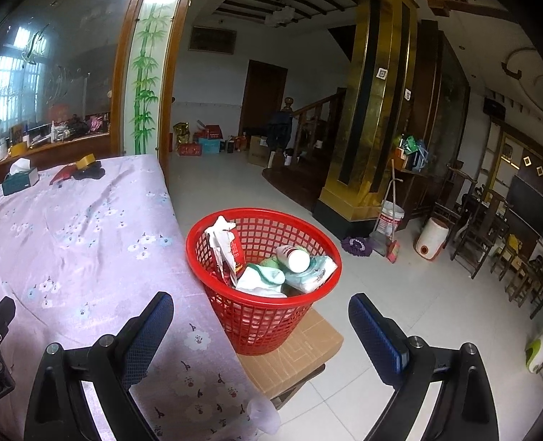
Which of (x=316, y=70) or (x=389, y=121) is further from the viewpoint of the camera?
(x=316, y=70)

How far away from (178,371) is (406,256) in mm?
2292

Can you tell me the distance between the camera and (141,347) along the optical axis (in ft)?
0.212

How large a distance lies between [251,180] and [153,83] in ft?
7.025

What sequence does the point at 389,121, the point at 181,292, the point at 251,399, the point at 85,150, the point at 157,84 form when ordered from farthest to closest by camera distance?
the point at 389,121 > the point at 157,84 > the point at 85,150 > the point at 181,292 > the point at 251,399

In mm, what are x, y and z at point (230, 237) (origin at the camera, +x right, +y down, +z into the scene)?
(-54, 22, 291)

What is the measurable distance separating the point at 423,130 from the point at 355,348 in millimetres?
2439

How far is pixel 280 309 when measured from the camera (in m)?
0.210

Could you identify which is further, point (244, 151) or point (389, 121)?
point (244, 151)

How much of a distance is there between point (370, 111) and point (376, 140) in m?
0.246

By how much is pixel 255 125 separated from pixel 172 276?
4.867 meters

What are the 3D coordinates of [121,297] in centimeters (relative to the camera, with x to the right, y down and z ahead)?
(-16.4, 8.3, 18.9)

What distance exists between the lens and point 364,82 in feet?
4.787

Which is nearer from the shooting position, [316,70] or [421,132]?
[421,132]

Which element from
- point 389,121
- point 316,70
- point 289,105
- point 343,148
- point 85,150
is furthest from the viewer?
point 316,70

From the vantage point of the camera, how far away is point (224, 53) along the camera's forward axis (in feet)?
11.290

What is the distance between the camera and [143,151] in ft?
3.339

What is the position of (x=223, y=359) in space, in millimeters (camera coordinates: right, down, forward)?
(-41, 120, 161)

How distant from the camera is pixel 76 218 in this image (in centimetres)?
30.0

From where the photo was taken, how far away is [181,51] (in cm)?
304.1

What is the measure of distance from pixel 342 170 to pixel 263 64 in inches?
144.92

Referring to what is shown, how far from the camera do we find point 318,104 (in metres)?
2.776

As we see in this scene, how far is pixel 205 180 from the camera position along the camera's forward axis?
275.3 centimetres
